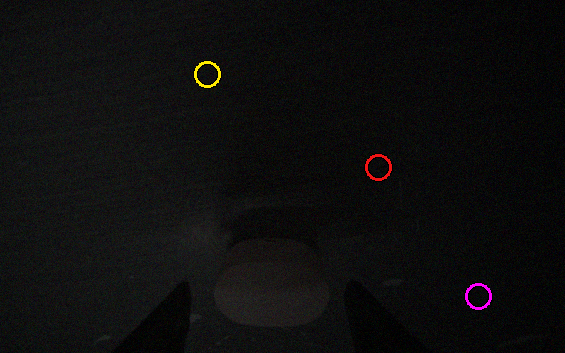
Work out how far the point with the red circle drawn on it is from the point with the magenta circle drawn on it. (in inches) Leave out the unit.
4.5
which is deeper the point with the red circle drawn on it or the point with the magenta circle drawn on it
point with the magenta circle drawn on it
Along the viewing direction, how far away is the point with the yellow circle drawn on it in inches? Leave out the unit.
3.6
